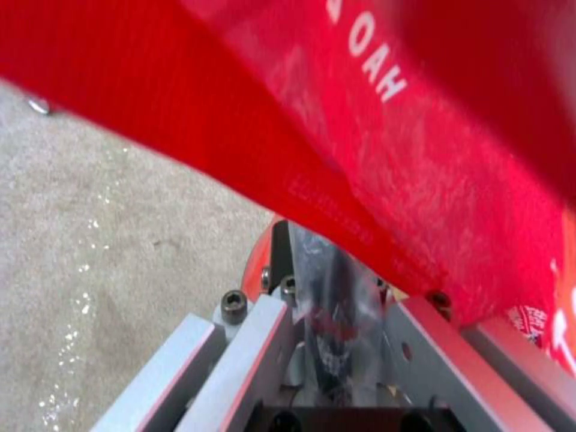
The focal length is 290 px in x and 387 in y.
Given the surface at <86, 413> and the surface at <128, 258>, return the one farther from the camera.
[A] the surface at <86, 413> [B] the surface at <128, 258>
B
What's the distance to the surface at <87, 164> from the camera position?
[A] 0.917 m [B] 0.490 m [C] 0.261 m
B
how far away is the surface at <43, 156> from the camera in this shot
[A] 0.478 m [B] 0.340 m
A
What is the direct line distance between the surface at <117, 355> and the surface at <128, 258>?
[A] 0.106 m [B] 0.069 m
A
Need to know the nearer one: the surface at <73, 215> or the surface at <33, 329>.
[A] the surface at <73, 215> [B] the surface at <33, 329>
B
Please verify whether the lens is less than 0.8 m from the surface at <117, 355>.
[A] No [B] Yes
B
